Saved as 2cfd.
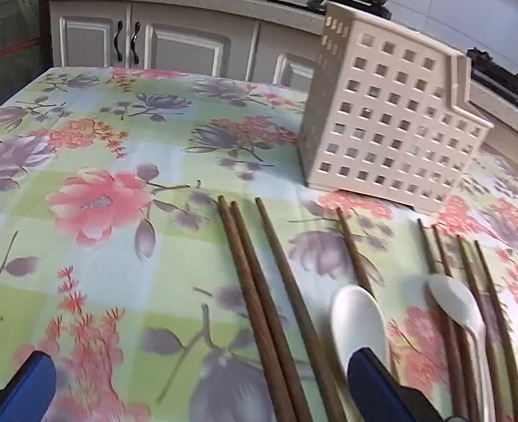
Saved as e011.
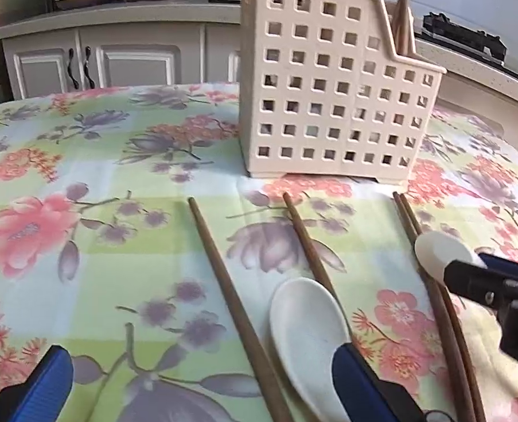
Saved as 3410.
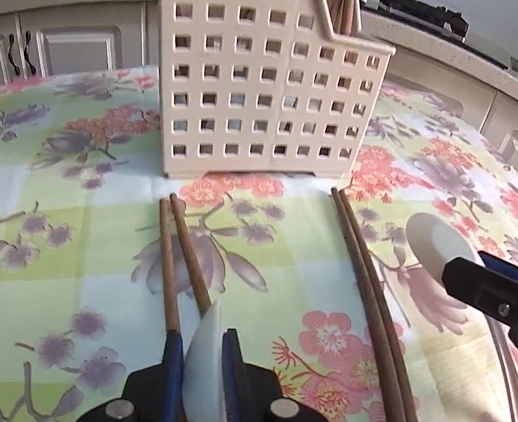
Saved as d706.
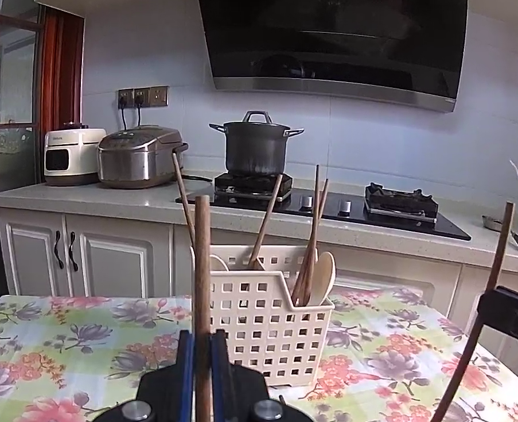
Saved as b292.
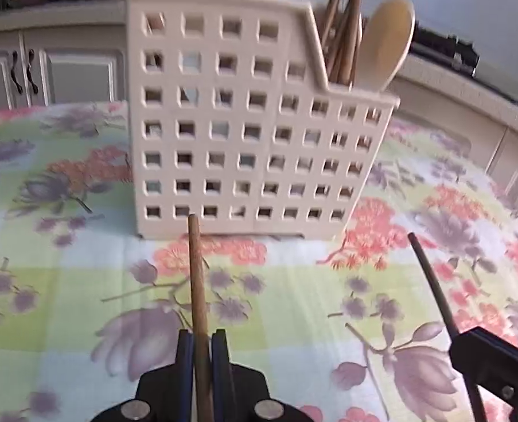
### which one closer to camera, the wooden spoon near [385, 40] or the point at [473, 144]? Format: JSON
{"answer": "wooden spoon near [385, 40]"}

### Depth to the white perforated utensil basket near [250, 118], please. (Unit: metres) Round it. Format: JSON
{"answer_m": 0.18}

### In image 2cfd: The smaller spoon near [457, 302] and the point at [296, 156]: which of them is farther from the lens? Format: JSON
{"answer": "point at [296, 156]"}

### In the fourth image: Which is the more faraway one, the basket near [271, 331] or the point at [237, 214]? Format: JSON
{"answer": "point at [237, 214]"}

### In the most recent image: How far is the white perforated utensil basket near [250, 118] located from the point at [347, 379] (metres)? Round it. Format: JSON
{"answer_m": 0.14}

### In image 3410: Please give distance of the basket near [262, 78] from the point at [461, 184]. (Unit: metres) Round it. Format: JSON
{"answer_m": 0.24}

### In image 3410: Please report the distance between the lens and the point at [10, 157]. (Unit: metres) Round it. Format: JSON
{"answer_m": 0.24}

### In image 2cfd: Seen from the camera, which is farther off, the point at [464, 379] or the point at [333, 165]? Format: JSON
{"answer": "point at [333, 165]"}

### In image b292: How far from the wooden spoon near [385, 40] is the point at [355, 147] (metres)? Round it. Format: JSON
{"answer_m": 0.07}

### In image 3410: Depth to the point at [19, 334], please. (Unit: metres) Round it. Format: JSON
{"answer_m": 0.13}

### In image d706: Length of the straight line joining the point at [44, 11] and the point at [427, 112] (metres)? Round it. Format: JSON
{"answer_m": 1.76}

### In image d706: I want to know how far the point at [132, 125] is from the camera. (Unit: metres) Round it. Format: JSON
{"answer_m": 1.51}

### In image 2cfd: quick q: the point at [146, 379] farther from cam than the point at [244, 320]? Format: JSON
{"answer": false}

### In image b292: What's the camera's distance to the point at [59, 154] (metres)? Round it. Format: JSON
{"answer_m": 0.28}

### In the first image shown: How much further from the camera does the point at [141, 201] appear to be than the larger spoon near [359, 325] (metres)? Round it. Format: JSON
{"answer_m": 0.06}

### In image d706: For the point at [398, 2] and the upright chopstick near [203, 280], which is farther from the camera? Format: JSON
{"answer": "point at [398, 2]"}

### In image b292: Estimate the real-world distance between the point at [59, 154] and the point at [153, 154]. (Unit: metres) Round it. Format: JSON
{"answer_m": 0.16}

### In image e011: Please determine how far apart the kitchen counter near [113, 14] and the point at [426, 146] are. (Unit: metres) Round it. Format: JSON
{"answer_m": 0.76}

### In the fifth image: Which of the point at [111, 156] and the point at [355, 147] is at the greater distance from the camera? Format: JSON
{"answer": "point at [111, 156]"}

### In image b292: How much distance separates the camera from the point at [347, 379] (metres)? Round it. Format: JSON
{"answer_m": 0.16}

